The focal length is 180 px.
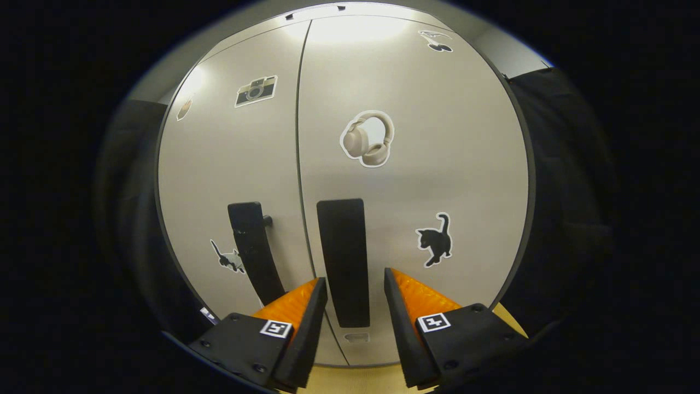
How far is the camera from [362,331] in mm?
181

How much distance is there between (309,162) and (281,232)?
0.08m

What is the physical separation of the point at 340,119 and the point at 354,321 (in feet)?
0.71

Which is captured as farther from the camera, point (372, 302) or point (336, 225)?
point (372, 302)

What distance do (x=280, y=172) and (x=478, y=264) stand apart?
247 mm

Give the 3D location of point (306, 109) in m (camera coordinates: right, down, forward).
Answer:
(-0.042, -0.097, 0.140)

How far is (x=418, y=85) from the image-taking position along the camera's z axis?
0.13 meters

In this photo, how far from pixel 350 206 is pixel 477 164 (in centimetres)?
13.9

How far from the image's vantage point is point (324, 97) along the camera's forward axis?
0.14 m

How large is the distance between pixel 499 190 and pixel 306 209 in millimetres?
206

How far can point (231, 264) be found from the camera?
167mm

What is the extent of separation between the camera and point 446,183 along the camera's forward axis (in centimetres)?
14.6

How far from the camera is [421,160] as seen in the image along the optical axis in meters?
0.14

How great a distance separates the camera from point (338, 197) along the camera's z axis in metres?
0.15

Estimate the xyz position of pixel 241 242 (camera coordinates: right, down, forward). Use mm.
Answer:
(-86, 37, 116)

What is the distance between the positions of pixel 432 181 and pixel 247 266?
183 millimetres

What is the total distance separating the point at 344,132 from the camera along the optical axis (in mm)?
143

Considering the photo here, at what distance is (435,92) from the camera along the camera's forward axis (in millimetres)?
131

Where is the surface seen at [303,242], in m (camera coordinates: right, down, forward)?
(-0.045, 0.045, 0.159)
